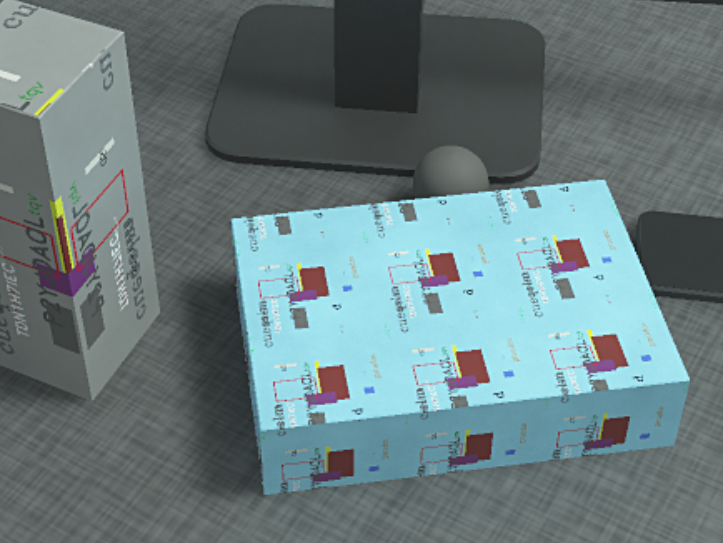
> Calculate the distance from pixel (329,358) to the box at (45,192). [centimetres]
approx. 17.0 cm
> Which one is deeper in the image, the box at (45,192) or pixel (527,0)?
pixel (527,0)
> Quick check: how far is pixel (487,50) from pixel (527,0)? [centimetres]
approx. 8.3 cm
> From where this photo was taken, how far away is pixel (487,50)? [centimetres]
approx. 101.4 cm
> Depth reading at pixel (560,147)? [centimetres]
approx. 95.8 cm
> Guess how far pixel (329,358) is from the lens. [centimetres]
approx. 75.6 cm
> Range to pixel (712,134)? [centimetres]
approx. 96.8 cm
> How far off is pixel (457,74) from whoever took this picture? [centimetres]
approx. 99.6 cm
